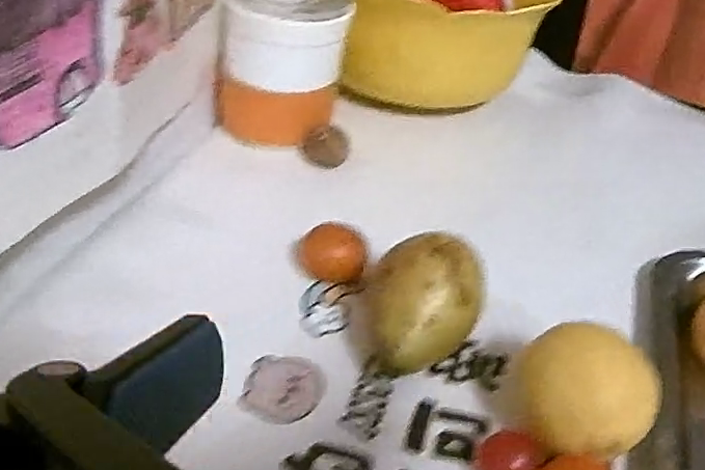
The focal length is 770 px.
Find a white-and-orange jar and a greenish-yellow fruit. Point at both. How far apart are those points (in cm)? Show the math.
White-and-orange jar: pixel (280, 66), depth ≈ 46.0 cm
Greenish-yellow fruit: pixel (428, 300), depth ≈ 31.6 cm
Offset across the image ≈ 14.8 cm
Depth offset = 46.0 - 31.6 = 14.4 cm
Distance = sqrt(offset across the image^2 + depth offset^2) = sqrt(14.8^2 + 14.4^2) = 20.6 cm
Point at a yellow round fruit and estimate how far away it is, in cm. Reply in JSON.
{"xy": [592, 388], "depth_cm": 27.9}
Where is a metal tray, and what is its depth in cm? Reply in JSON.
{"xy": [680, 414], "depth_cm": 33.0}
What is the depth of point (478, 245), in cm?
43.9
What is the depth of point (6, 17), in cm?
26.1
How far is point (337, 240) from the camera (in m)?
0.374
